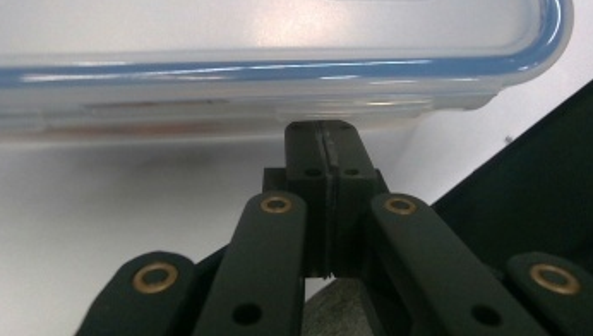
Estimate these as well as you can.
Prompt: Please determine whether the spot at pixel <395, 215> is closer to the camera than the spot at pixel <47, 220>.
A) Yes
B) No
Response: A) Yes

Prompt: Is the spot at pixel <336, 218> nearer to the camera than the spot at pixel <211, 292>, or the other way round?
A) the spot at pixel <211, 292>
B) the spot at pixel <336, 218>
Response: A) the spot at pixel <211, 292>

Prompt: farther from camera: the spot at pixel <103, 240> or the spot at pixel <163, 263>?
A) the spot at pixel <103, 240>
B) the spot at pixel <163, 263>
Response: A) the spot at pixel <103, 240>

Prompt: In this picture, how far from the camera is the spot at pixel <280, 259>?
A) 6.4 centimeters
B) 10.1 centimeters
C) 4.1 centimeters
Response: A) 6.4 centimeters

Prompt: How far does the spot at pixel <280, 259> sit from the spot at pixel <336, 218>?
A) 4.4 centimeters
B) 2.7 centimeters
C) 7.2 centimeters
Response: B) 2.7 centimeters

